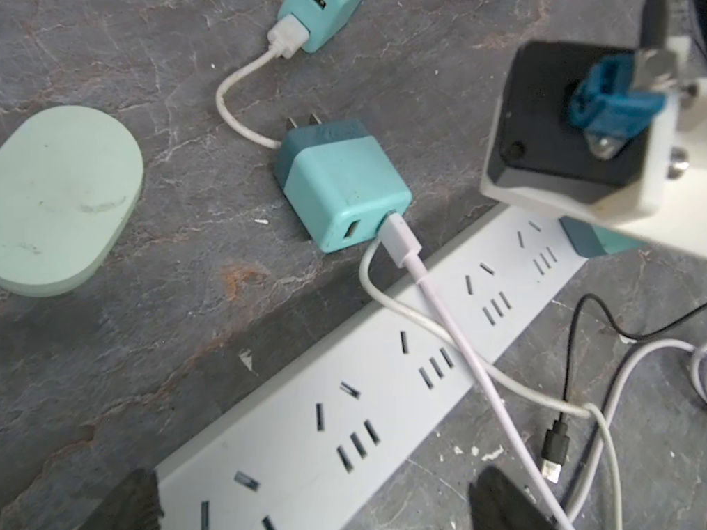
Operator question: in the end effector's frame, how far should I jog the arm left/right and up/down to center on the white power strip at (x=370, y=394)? Right 20 mm and down 33 mm.
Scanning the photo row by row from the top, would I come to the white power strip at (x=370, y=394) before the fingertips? Yes.
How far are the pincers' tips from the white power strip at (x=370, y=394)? ~65 mm.
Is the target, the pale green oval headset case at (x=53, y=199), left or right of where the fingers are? Left.
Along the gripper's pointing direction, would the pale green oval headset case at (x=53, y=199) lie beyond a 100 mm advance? No.
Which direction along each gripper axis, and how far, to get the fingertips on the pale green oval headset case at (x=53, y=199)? Left 78 mm, up 29 mm and forward 66 mm.
